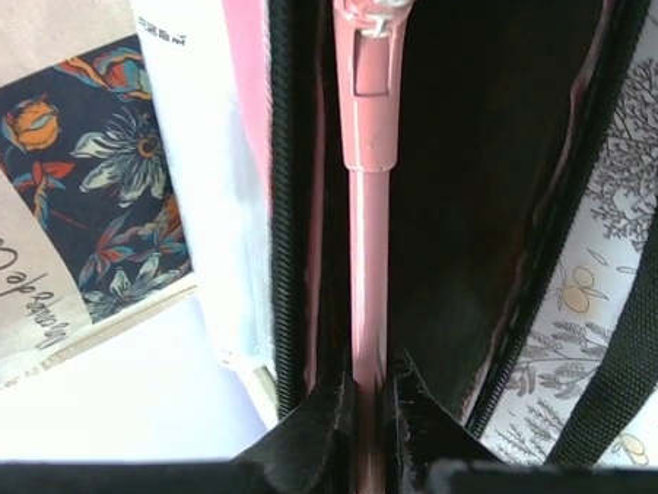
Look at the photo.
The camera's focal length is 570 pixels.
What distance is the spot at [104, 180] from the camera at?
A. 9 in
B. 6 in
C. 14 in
C
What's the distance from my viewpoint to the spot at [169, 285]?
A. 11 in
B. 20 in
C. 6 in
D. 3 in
B
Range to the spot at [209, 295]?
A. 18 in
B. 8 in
A
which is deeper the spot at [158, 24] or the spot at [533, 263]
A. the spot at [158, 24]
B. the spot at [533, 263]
A
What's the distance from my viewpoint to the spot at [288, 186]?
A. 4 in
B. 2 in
A
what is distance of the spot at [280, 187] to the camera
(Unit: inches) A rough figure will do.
4 in
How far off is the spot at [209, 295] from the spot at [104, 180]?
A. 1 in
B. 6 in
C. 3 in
B
